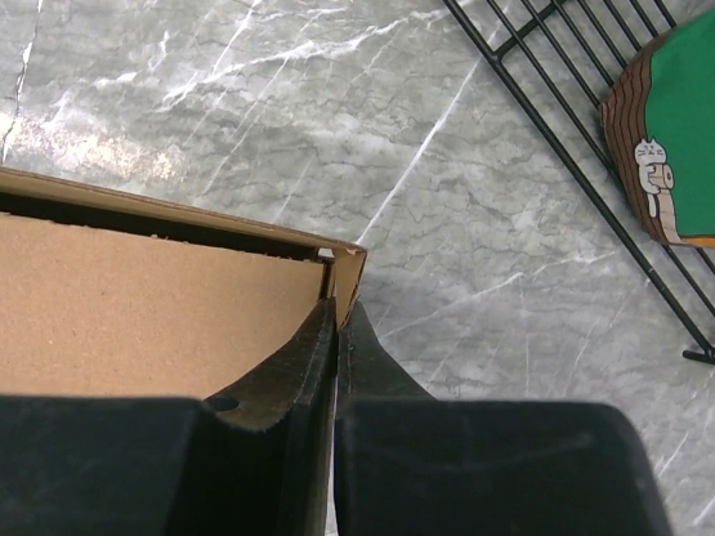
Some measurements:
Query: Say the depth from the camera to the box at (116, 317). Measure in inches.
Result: Around 5.4 inches.
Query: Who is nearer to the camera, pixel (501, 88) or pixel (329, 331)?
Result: Pixel (329, 331) is in front.
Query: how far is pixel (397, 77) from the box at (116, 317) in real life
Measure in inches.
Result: About 7.1 inches, straight-line.
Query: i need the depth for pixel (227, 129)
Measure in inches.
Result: 9.3 inches from the camera.
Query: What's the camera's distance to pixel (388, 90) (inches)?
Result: 9.9 inches from the camera.
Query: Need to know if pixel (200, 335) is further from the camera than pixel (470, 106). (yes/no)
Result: no
